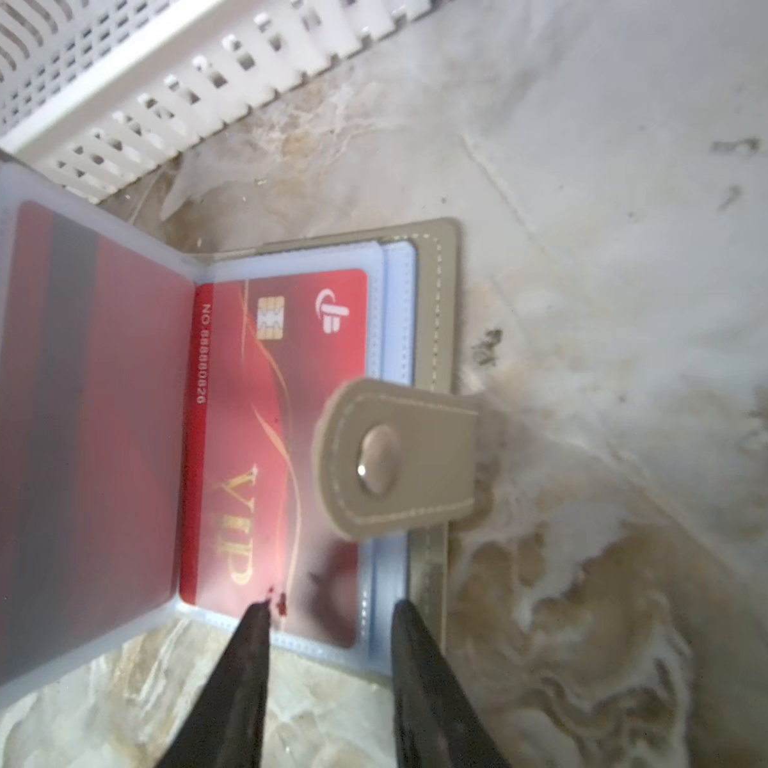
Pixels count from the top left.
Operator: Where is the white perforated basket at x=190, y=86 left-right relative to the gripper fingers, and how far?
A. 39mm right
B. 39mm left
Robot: B.
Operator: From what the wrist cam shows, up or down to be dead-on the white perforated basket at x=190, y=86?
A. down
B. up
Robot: B.
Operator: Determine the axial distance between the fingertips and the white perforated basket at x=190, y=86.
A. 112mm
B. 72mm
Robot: B.
